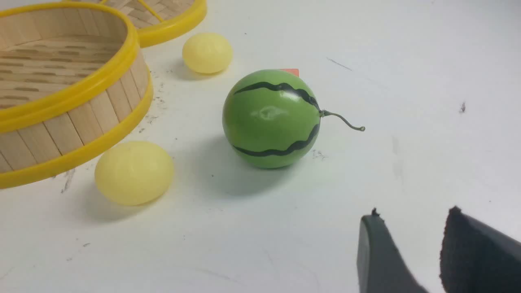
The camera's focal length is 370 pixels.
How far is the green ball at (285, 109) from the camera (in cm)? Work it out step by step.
Real size ≈ 6.8 cm
Endpoints: (266, 69), (305, 153)
Apparent size = √((305 − 266)² + (153 − 69)²) = 93 px
Depth = focal length × real size / apparent size = 370 × 6.8 / 93 = 27.1 cm
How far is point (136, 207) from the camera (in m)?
0.277
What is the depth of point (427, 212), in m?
0.262
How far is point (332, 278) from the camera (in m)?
0.229
